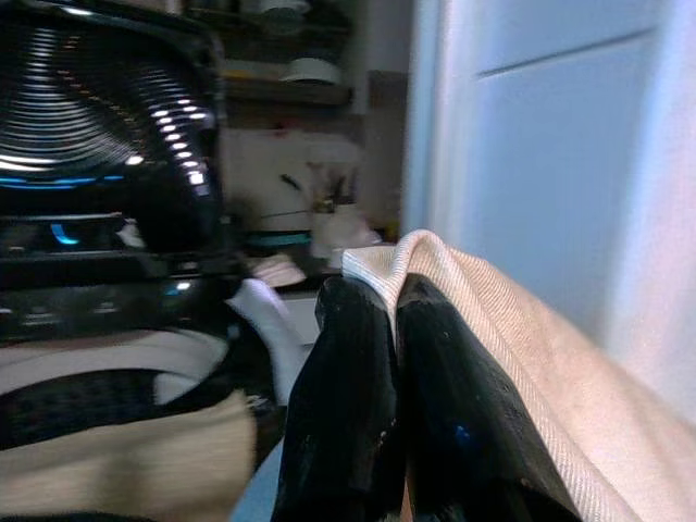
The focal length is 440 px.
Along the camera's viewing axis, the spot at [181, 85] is 24.0 inches out.
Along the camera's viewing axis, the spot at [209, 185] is 25.4 inches out.
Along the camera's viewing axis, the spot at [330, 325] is 3.0 inches out.
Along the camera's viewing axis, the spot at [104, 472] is 13.5 inches out.
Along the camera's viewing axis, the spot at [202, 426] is 15.5 inches out.
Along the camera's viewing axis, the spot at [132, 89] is 23.4 inches out.
